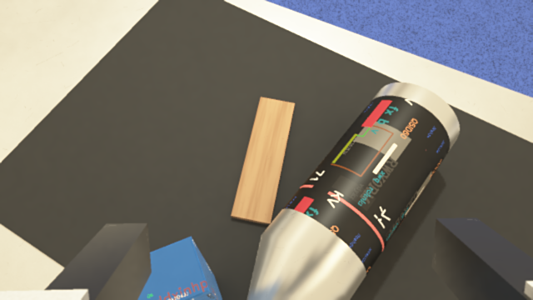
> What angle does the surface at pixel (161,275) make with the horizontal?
approximately 0°
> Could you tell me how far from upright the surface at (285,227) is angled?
approximately 48°
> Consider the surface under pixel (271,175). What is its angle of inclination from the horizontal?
approximately 0°
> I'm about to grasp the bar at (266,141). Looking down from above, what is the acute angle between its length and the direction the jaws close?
approximately 77°
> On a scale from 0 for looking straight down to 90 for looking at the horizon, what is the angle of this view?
approximately 26°
